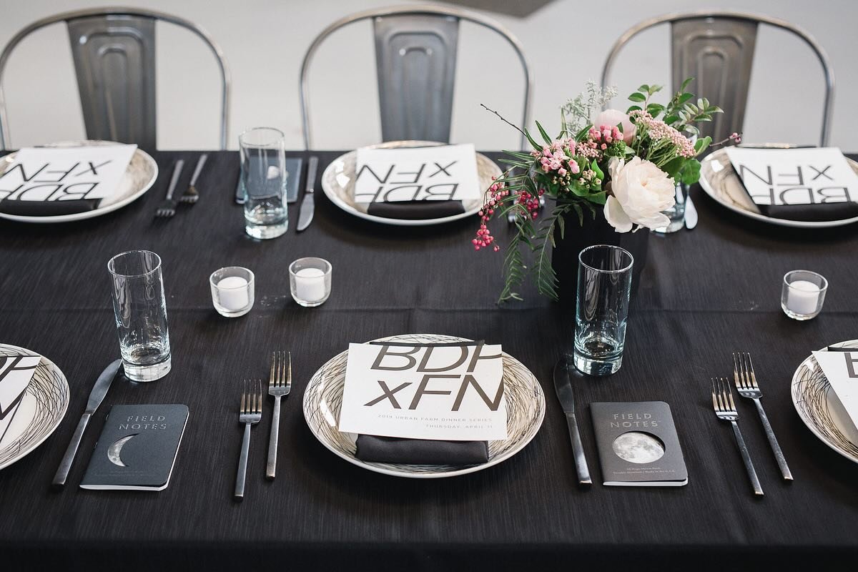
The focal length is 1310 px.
Check the length of the flower arrangement. (Unit: m) 0.33
What does the patterned rim plate located at (497, 450) measure lengthwise in m? 0.27
How wide is the tall tumbler glass located at (140, 314), so I know how far to open the claw in m? 0.06
What's the camera's distance to the dinner knife located at (570, 418) in m? 1.47
Report the depth value at the flower arrangement. (Unit: m) 1.52
